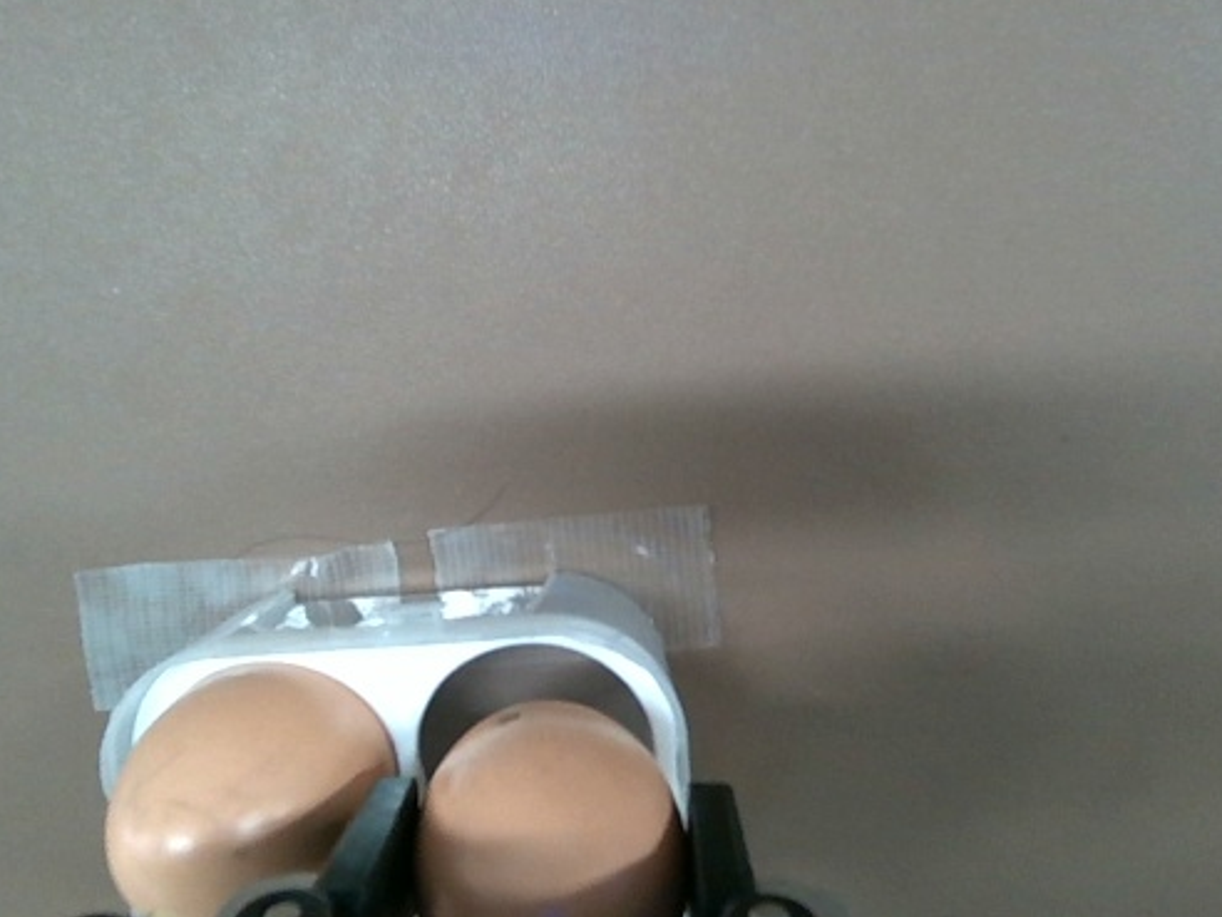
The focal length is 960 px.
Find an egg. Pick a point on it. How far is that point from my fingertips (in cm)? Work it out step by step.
Where the fingertips would meet: pixel (556, 836), depth: about 16.4 cm
Egg: pixel (550, 861), depth: about 12.9 cm
Forward = object depth - fingertip depth = 12.9 - 16.4 = -3.5 cm
Right of the fingertips: about 0.1 cm
Down from the fingertips: about -0.9 cm
Straight-line distance = sqrt(forward^2 + right^2 + down^2) = sqrt((-3.5)^2 + 0.1^2 + (-0.9)^2) = 3.6 cm
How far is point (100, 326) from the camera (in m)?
0.187
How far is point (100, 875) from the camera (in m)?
0.209
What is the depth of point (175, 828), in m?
0.136
